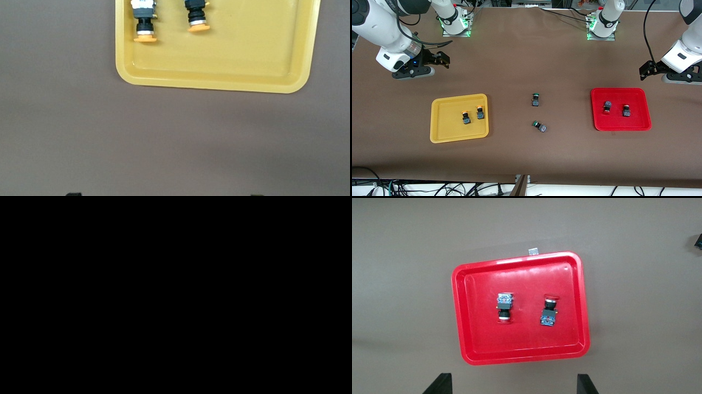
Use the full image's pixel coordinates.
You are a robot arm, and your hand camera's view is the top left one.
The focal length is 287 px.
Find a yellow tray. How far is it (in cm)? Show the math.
Location: (260, 8)
Edges: (115, 0), (318, 10)
Apparent span = √((318 - 115)² + (10 - 0)²) = 203 px
Real span ≈ 33.7 cm
Depth = focal length × real span / apparent span = 287 × 33.7 / 203 = 47.6 cm
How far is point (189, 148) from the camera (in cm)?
55.5
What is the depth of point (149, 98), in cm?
53.4
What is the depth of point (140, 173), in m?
0.571
